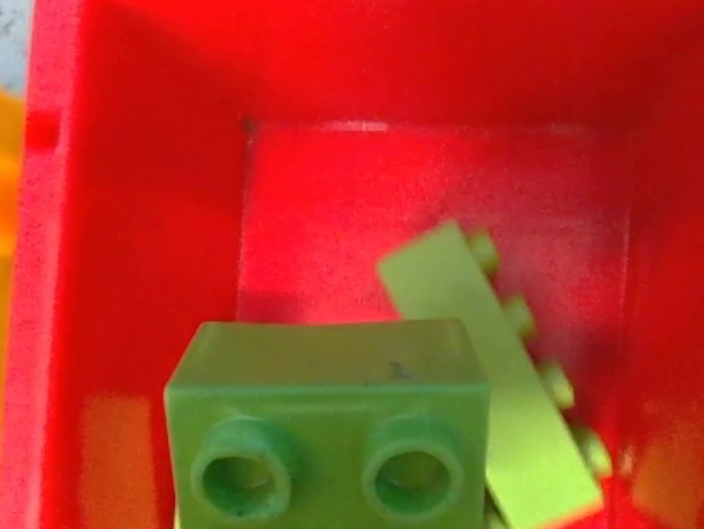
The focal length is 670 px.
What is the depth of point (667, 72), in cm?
12.3
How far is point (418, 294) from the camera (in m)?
0.140
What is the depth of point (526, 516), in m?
0.134
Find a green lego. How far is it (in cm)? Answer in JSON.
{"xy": [330, 445], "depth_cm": 6.4}
